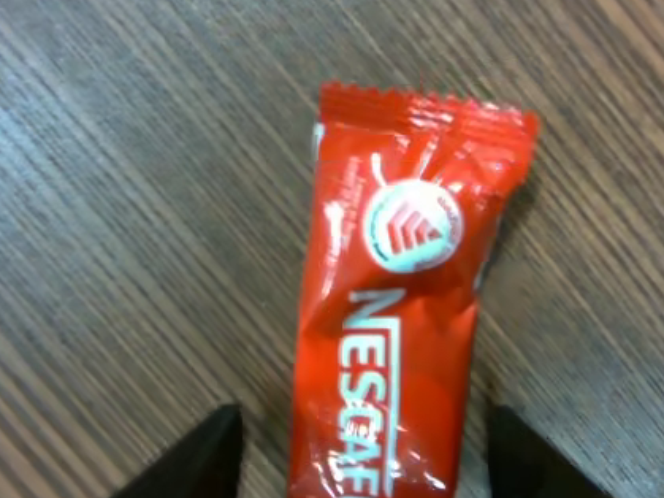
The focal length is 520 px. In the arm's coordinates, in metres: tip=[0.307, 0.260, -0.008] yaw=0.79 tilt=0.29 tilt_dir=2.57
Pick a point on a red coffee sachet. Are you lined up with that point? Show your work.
Red coffee sachet: pixel (401, 322)
Going straight down, the gripper lands at: (363, 429)
Gap right in the image ≈ 0.006 m
Gap up in the image ≈ 0.026 m
Image right, in the arm's axes = (cos(yaw), sin(yaw)) = (cos(0.79), sin(0.79)) = (0.704, 0.710)
Image up, in the arm's axes = (-sin(yaw), cos(yaw)) = (-0.710, 0.704)
Move = gap right * image right + gap up * image up = 0.006 * (0.704, 0.710) + 0.026 * (-0.710, 0.704) = (-0.014, 0.023) m
Goal = tip + move = (0.307, 0.260) + (-0.014, 0.023) = (0.293, 0.283) m
Distance to move = sqrt((-0.014)^2 + 0.023^2) = 0.027 m
Lined up (within 0.02 m)? 0.027 >= 0.02, so no
